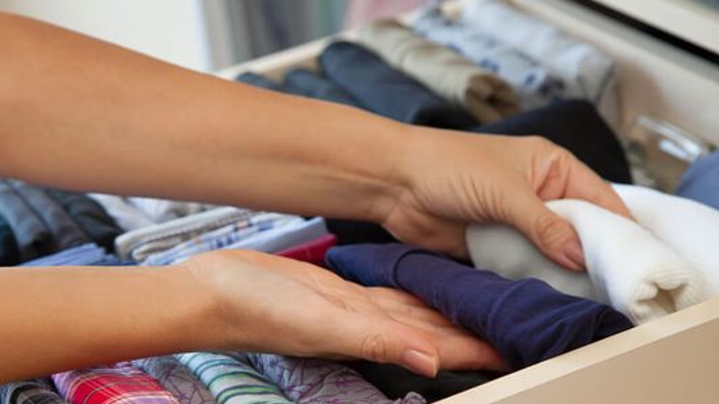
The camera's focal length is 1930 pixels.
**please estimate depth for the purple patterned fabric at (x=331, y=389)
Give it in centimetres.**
103.7 cm

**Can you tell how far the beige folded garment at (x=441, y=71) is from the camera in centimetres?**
141.6 cm

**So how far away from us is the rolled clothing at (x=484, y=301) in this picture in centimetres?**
104.6 cm

